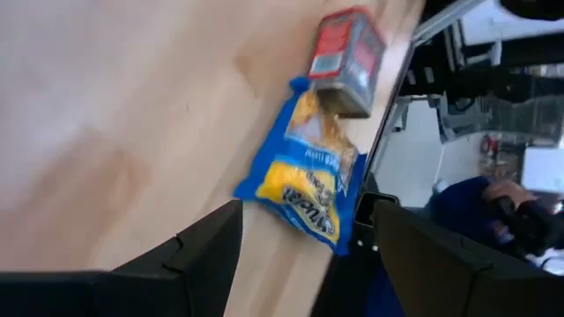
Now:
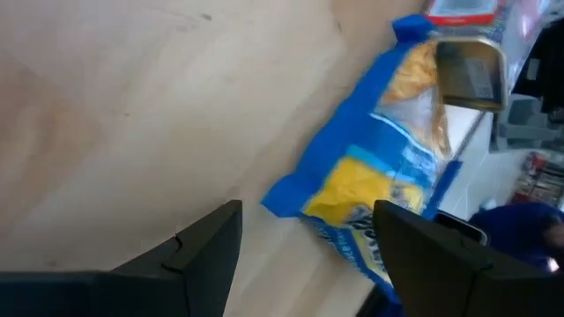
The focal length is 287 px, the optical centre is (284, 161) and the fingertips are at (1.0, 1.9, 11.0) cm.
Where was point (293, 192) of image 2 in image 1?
[250, 186]
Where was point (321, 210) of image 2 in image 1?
[267, 192]
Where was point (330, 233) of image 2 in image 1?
[279, 210]
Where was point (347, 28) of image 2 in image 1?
[261, 94]
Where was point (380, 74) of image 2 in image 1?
[286, 113]
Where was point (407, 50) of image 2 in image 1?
[298, 97]
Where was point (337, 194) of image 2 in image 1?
[274, 182]
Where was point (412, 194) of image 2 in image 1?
[323, 176]
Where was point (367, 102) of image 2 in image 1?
[281, 130]
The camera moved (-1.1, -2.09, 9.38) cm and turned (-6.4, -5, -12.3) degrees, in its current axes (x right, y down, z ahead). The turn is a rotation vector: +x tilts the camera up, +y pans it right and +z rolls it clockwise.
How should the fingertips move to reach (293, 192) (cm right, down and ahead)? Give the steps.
Match in image 1: (250, 186)
Lens distortion: small
With the camera's turn undone = (250, 186) rotated by (6.4, 5, 12.3) degrees = (274, 149)
Parallax in y = 149 − 192 = -43 px
Pixels from centre = 149 − 161 = -12 px
Depth = (focal length × move down − pixels from centre × move ahead) / parallax = (287 × (-2.09) − (-12) × 9.38) / (-43) = (-599.83 − (-112.56)) / (-43) = -487.27 / (-43) = 11.3 cm
Right of the camera = (x − centre x) × depth / focal length = (293 − 284) × 11.3 / 287 = 0.4 cm
Down from the camera = (y − centre y) × depth / focal length = (192 − 161) × 11.3 / 287 = 1.2 cm
Offset = (right, down, depth) − fingertips = (0.4, 1.2, 11.3) − (1.0, 1.9, 11.0) = (-0.6, -0.7, 0.3) cm
If I closed now, would that point be between the fingertips? maybe
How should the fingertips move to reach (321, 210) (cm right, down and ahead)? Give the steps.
Match in image 1: (267, 192)
Lens distortion: small
With the camera's turn undone = (267, 192) rotated by (6.4, 5, 12.3) degrees = (289, 158)
Parallax in y = 158 − 210 = -52 px
Pixels from centre = 158 − 161 = -3 px
Depth = (focal length × move down − pixels from centre × move ahead) / parallax = (287 × (-2.09) − (-3) × 9.38) / (-52) = (-599.83 − (-28.14)) / (-52) = -571.69 / (-52) = 11.0 cm
Right of the camera = (x − centre x) × depth / focal length = (321 − 284) × 11.0 / 287 = 1.4 cm
Down from the camera = (y − centre y) × depth / focal length = (210 − 161) × 11.0 / 287 = 1.9 cm
Offset = (right, down, depth) − fingertips = (1.4, 1.9, 11.0) − (1.0, 1.9, 11.0) = (0.4, 0.0, 0.0) cm
If I closed now, would that point be between the fingertips? yes
